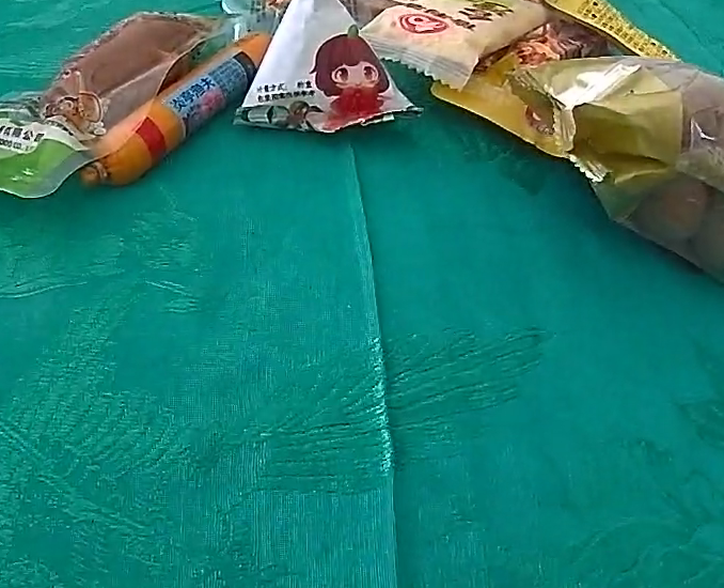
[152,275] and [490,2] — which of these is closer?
[152,275]

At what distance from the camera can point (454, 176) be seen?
19.4 cm

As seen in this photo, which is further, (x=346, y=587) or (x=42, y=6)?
(x=42, y=6)

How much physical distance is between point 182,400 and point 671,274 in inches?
5.67

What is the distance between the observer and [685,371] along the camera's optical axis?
157mm

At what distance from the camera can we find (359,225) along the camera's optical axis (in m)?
0.172

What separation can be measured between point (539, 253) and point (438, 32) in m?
0.080

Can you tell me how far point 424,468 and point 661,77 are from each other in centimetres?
11.9

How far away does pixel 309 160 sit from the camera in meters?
0.189

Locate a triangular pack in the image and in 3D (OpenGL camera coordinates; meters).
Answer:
(328, 70), at (-0.008, 0.066, -0.187)

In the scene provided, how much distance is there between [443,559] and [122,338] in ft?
0.267

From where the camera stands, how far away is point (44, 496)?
108mm

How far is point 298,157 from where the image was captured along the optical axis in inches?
7.45

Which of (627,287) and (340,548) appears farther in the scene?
(627,287)

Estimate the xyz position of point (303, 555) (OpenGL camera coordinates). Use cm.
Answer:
(-0.9, -4.6, -10.9)

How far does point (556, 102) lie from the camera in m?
0.175

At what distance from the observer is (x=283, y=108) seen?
190 mm

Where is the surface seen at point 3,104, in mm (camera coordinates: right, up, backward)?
(-104, 62, -173)

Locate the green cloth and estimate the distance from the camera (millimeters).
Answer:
[220, 437], 123 millimeters
